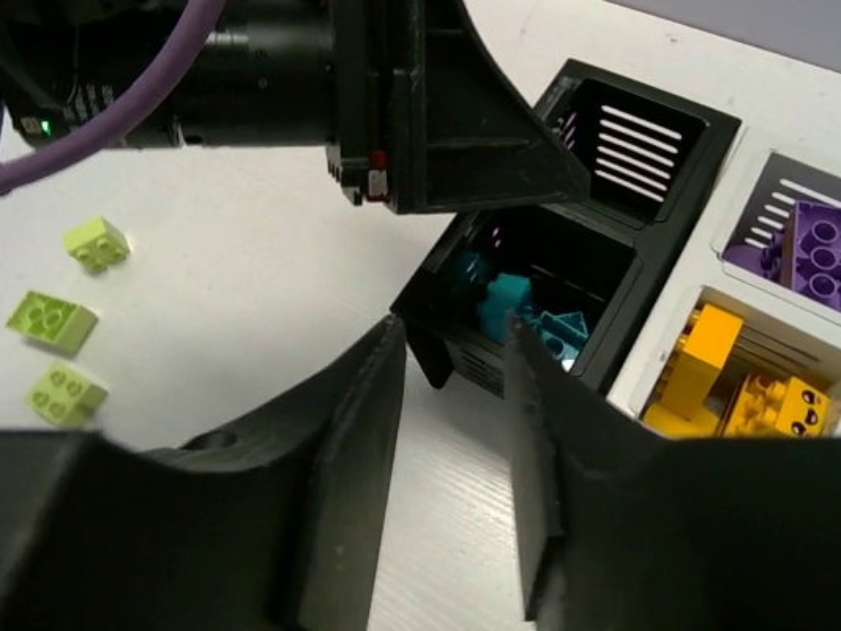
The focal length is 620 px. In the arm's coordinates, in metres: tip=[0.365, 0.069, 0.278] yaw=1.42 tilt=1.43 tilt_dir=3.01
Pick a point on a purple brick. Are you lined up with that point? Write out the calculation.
Purple brick: pixel (821, 235)
Where the gripper would land if lowered straight down: (505, 510)
Gap right in the picture ≈ 0.176 m
Gap up in the picture ≈ 0.121 m
Picture right, in the arm's axes = (cos(yaw), sin(yaw)) = (cos(1.42), sin(1.42)) = (0.150, 0.989)
Picture up, in the arm's axes = (-sin(yaw), cos(yaw)) = (-0.989, 0.150)
Move = gap right · picture right + gap up · picture up = 0.176 · (0.150, 0.989) + 0.121 · (-0.989, 0.150) = (-0.093, 0.192) m
Target = tip + move = (0.365, 0.069) + (-0.093, 0.192) = (0.272, 0.261) m
Distance to move = √((-0.093)² + 0.192²) = 0.213 m
Lined up (within 0.02 m)? 0.213 ≥ 0.02, so no
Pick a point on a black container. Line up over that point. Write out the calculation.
Black container: pixel (600, 256)
Where the gripper would land if lowered straight down: (505, 510)
Gap right in the picture ≈ 0.056 m
Gap up in the picture ≈ 0.109 m
Picture right, in the arm's axes = (cos(yaw), sin(yaw)) = (cos(1.42), sin(1.42)) = (0.150, 0.989)
Picture up, in the arm's axes = (-sin(yaw), cos(yaw)) = (-0.989, 0.150)
Move = gap right · picture right + gap up · picture up = 0.056 · (0.150, 0.989) + 0.109 · (-0.989, 0.150) = (-0.099, 0.072) m
Target = tip + move = (0.365, 0.069) + (-0.099, 0.072) = (0.266, 0.141) m
Distance to move = √((-0.099)² + 0.072²) = 0.122 m
Lined up to begin with (within 0.02 m)? 0.122 ≥ 0.02, so no
